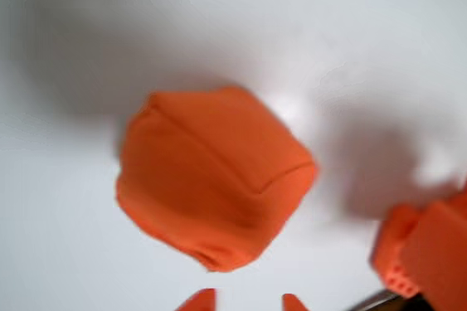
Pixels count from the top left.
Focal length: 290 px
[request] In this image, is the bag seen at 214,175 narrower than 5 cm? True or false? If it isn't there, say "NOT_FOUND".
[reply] False
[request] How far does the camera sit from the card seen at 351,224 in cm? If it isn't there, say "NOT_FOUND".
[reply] NOT_FOUND
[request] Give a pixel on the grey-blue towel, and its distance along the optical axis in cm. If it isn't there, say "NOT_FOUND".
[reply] NOT_FOUND
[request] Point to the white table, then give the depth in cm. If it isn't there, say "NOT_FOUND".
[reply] 68,288, 18.6 cm
